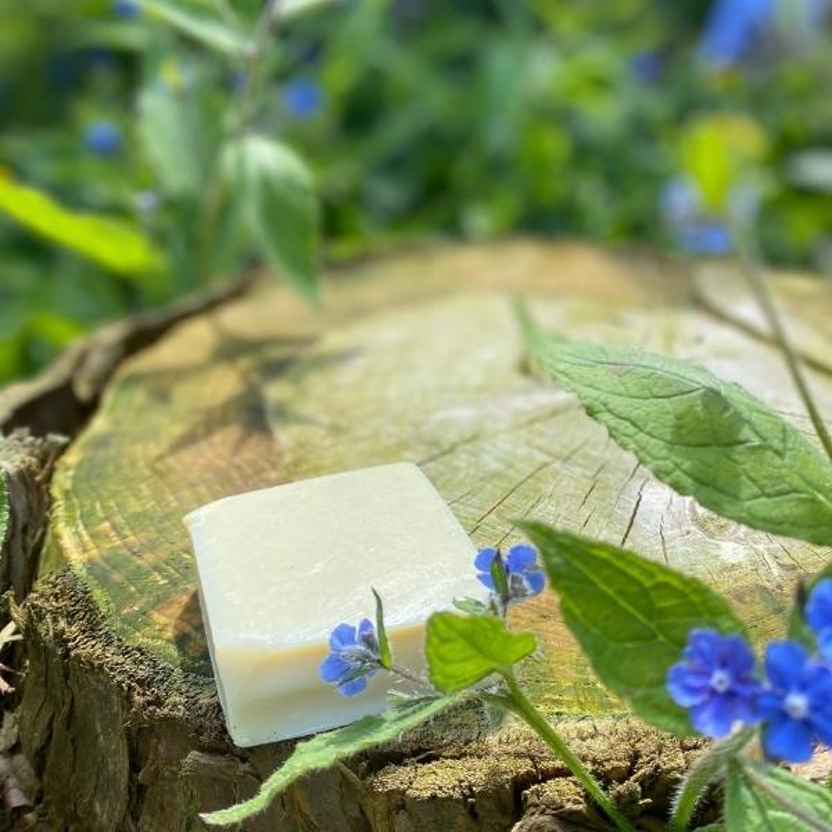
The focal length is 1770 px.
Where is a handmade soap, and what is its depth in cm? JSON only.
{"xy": [319, 588], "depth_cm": 37.0}
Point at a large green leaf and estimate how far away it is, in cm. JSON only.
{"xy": [332, 752], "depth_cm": 33.3}
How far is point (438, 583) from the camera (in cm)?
36.8
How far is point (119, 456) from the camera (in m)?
0.465
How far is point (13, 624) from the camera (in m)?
0.402
